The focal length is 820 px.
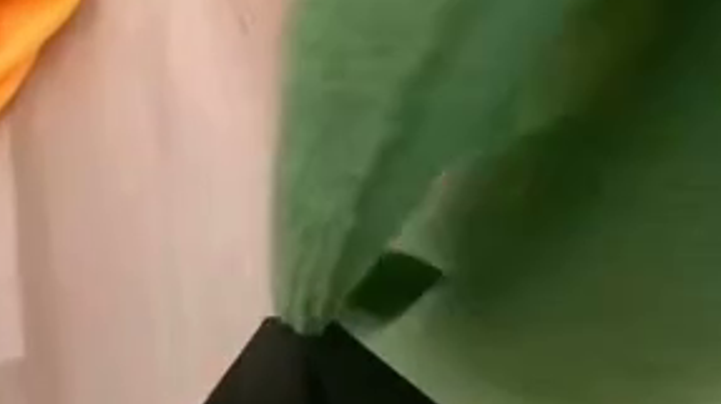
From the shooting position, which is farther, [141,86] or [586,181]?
[141,86]

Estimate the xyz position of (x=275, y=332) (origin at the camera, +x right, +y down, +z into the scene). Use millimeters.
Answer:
(-11, 16, 99)

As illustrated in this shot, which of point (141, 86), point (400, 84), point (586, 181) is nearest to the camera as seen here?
point (400, 84)

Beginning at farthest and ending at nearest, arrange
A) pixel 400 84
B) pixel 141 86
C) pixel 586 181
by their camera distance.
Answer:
pixel 141 86
pixel 586 181
pixel 400 84

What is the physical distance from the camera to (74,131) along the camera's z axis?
1.084ft

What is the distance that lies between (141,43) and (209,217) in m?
0.091

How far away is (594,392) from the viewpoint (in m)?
0.152

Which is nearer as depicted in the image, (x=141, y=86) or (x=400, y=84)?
(x=400, y=84)

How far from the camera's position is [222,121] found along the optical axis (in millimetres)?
328

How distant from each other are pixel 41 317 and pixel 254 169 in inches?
3.97

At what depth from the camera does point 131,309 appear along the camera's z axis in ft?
0.976

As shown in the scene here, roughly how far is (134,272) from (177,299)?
21mm

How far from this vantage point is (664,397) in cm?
15.1

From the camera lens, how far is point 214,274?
302 millimetres

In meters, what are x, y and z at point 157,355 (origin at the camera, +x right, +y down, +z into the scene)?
(-0.075, 0.056, 0.290)

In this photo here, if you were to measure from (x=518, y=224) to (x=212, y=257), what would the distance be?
19.2 centimetres

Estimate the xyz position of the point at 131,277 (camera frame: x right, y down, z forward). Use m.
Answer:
(-0.088, 0.029, 0.303)

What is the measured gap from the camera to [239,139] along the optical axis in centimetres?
32.5

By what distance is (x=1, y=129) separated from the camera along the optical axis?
33.3 cm

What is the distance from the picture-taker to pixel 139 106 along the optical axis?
1.095 feet

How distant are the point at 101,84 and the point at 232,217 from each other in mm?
89

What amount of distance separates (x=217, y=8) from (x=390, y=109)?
0.890 ft
